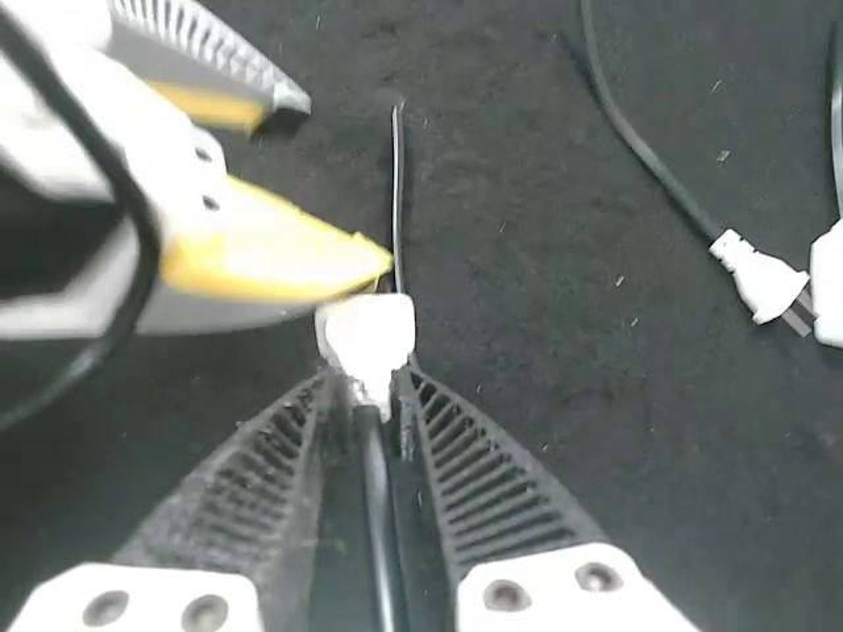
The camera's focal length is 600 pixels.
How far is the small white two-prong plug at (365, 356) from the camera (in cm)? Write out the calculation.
Real span ≈ 2.4 cm
Edge pixels: (365, 295), (365, 403)
Span in the image = 403 − 295 = 108 px
Distance = focal length × real span / span in the image = 600 × 2.4 / 108 = 13.3 cm
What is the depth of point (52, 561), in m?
0.18
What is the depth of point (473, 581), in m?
0.07
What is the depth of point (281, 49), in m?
0.24
